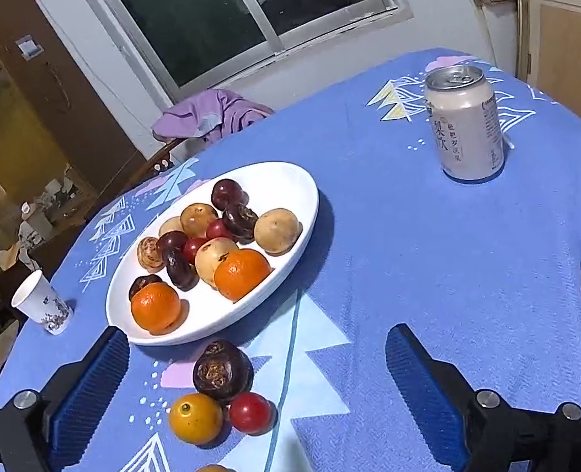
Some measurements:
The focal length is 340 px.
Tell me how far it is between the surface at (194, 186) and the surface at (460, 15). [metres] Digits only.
1.301
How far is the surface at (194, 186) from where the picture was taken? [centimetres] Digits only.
53.9
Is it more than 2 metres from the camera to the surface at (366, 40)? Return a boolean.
false
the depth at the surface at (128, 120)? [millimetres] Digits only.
1413
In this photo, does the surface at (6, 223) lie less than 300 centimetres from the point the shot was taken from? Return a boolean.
true
